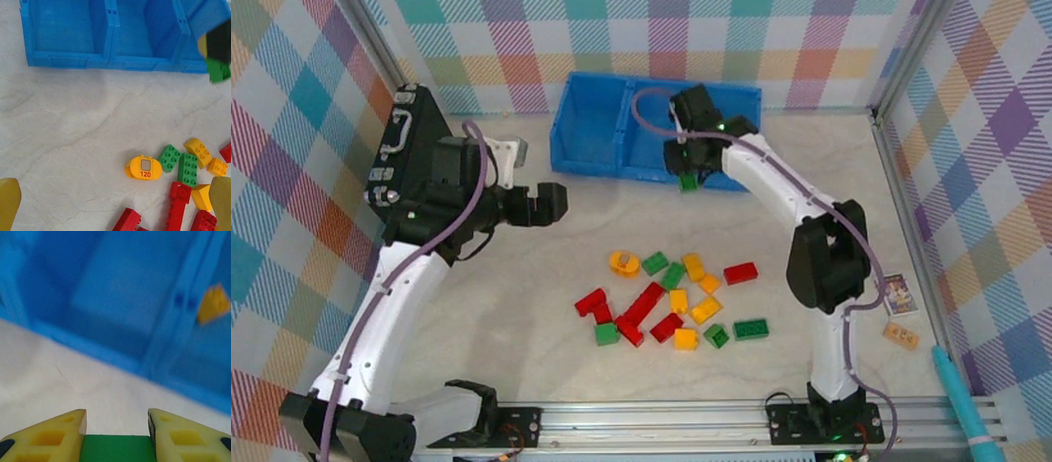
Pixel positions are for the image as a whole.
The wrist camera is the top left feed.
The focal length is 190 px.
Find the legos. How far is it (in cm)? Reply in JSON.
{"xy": [188, 168], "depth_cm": 38.0}
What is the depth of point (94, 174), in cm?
34.7
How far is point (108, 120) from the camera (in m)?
0.390
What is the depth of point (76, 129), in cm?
36.6
